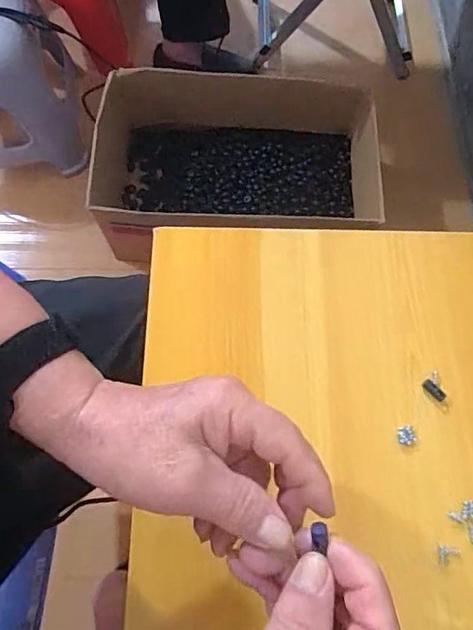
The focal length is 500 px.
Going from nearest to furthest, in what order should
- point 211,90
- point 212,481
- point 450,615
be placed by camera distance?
point 212,481
point 450,615
point 211,90

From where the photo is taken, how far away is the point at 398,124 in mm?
1077

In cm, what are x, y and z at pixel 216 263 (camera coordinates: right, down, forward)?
(-1.8, -4.7, 43.2)

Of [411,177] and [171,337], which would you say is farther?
[411,177]

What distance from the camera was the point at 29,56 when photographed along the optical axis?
2.721ft

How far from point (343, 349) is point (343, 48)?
99.5 centimetres

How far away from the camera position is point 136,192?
1.001m

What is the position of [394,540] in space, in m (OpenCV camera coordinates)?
(0.110, 0.152, 0.374)

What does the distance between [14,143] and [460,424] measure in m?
0.904

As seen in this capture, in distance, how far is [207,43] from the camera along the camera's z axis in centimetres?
105.4

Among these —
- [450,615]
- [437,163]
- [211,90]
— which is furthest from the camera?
[437,163]

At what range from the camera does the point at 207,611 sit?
1.188 ft

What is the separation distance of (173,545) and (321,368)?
165 millimetres

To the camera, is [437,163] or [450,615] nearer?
[450,615]

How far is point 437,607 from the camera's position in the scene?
36.6 cm

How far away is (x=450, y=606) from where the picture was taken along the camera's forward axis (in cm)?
36.6

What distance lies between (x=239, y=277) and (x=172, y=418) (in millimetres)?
192

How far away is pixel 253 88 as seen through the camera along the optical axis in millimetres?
890

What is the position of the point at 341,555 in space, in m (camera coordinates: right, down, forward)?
(0.049, 0.109, 0.253)

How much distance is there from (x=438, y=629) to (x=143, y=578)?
0.199m

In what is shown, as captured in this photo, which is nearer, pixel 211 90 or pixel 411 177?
pixel 211 90

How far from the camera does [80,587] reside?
82.6cm

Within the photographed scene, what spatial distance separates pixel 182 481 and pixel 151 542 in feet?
0.548
